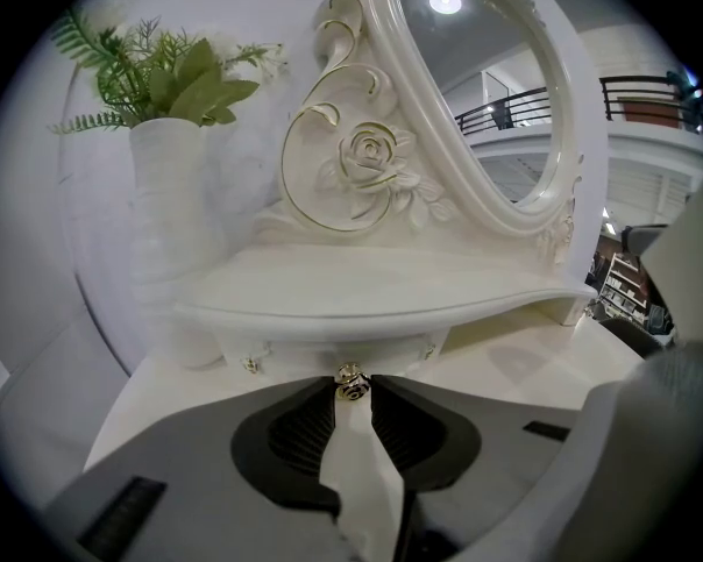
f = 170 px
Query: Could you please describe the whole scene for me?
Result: A gripper is reaching toward a gold knob on the small drawer of an ornate white dressing table with a carved rose and a mirror. A white vase with green foliage stands to the left. An upper level with dark railings and some shelving can be seen in the background on the right.
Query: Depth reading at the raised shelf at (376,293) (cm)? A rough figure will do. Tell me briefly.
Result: 9cm from the camera.
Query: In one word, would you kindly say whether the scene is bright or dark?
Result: Bright
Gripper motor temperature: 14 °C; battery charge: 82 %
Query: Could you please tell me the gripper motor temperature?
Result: The gripper motor temperature is 14 °C.
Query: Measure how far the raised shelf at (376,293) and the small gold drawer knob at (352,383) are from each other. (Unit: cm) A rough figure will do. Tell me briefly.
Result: Approximately 6cm.
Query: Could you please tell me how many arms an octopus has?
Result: An octopus has eight arms.
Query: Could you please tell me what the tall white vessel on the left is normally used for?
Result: Holding flowers or greenery
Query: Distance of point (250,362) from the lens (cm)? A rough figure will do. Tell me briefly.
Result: Approximately 10cm.
